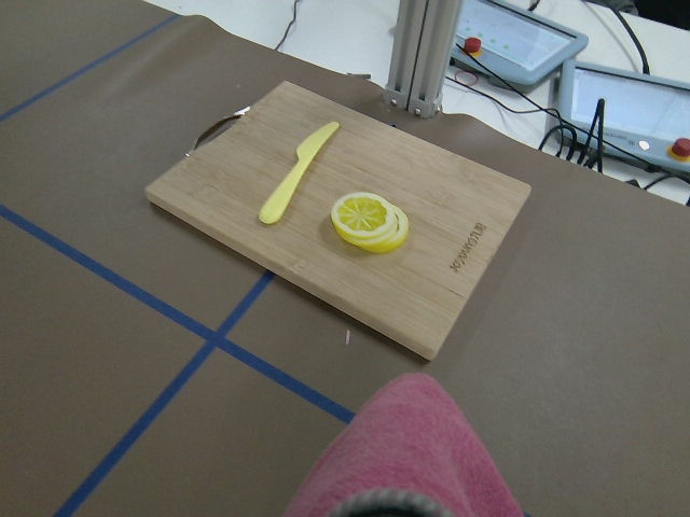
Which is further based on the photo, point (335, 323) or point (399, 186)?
point (399, 186)

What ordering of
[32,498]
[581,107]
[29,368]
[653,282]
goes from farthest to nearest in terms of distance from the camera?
[581,107]
[653,282]
[29,368]
[32,498]

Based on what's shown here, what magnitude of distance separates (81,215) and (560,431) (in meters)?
0.467

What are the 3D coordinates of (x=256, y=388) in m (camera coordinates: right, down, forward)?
(-0.071, 0.103, 0.390)

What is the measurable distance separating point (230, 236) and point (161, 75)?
0.953 ft

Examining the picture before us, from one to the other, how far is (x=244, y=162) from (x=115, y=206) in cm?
13.3

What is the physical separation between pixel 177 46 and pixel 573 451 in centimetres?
64.8

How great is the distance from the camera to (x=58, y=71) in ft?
2.039

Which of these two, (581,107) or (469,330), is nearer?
(469,330)

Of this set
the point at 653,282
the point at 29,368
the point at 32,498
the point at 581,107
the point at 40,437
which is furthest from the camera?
the point at 581,107

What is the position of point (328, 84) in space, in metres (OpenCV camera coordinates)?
(-0.023, -0.215, 0.622)

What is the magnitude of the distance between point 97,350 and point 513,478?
0.335 metres

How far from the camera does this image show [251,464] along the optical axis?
0.356 metres

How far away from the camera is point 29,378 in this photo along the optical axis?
387 millimetres

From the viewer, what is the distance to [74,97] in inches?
23.31

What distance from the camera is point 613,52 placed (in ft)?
2.838

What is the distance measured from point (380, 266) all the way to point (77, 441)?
272mm

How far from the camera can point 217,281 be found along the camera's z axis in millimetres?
446

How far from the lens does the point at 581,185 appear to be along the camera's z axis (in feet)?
1.775

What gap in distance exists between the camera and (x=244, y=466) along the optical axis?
0.355m

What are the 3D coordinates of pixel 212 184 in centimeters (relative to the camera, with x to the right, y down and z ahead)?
(-13.3, -7.2, 49.8)

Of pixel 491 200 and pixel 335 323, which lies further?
pixel 491 200

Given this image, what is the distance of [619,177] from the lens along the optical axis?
658 millimetres
